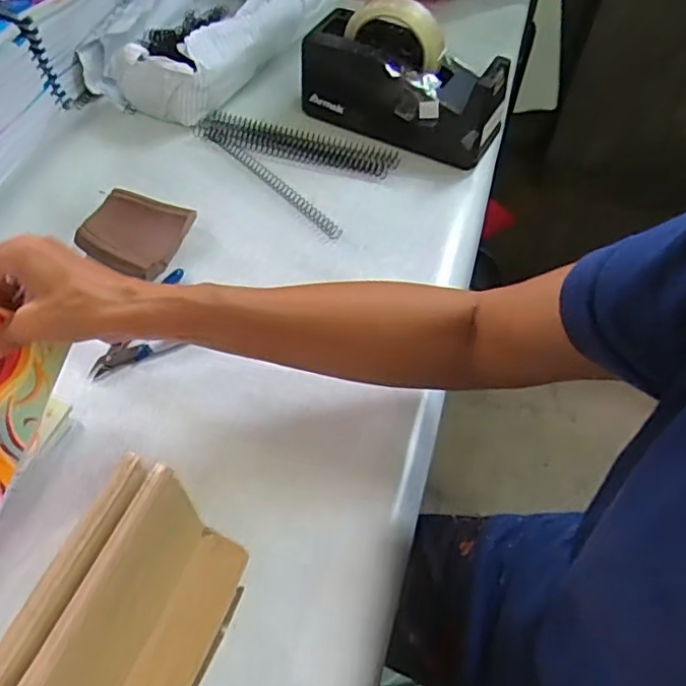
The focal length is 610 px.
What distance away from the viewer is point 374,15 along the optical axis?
58.2 cm

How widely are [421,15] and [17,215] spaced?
1.505 ft

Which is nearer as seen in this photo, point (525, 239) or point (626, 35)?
point (626, 35)

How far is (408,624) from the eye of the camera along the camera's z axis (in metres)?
0.586

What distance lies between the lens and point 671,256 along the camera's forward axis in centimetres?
28.6

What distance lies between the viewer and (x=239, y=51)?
2.065 ft

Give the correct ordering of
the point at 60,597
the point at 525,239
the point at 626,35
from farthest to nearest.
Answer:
the point at 525,239, the point at 626,35, the point at 60,597

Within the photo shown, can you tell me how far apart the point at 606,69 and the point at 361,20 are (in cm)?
90.7

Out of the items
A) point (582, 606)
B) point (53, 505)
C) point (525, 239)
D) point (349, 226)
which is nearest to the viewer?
point (582, 606)

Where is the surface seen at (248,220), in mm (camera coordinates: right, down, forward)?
(-94, -121, 578)

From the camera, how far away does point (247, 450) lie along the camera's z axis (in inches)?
17.70

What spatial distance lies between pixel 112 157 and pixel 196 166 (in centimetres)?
10.1

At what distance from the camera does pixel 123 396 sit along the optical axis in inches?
18.52

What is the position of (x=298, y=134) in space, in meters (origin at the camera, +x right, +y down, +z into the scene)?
(-0.050, -0.227, 0.640)

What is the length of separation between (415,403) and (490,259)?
3.841 feet

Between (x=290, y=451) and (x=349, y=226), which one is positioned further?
(x=349, y=226)

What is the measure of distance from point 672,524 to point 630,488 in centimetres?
3.6

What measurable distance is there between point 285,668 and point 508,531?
0.276m

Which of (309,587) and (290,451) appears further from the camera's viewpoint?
(290,451)

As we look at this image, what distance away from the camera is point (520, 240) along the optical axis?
1588 millimetres

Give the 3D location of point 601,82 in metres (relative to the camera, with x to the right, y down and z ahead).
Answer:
(0.536, -0.553, 1.319)

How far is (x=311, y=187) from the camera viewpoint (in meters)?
0.599

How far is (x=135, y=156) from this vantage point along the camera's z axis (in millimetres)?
632
